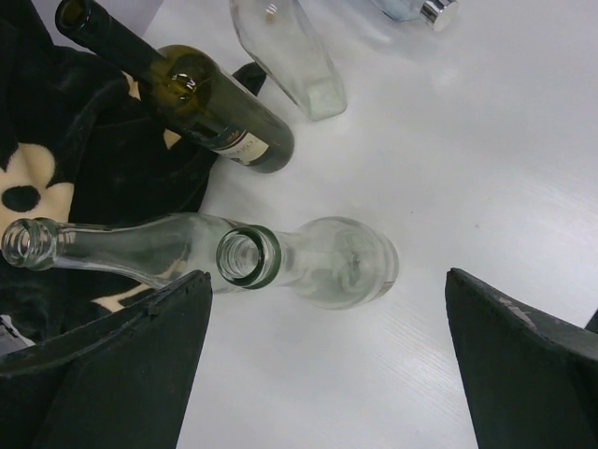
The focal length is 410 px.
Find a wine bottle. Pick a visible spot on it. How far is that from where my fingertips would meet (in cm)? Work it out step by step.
Where the fingertips would meet: pixel (326, 276), depth ≈ 14.9 cm
Wine bottle: pixel (334, 261), depth ≈ 28.7 cm
Ahead = object depth − fingertip depth = 28.7 − 14.9 = 13.8 cm
Right of the fingertips ≈ 0.4 cm
Down from the fingertips ≈ 0.7 cm
Total distance = √(ahead² + right² + down²) = √(13.8² + 0.4² + 0.7²) = 13.8 cm
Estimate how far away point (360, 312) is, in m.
0.473
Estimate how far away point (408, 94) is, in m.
0.483
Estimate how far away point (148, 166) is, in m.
0.438
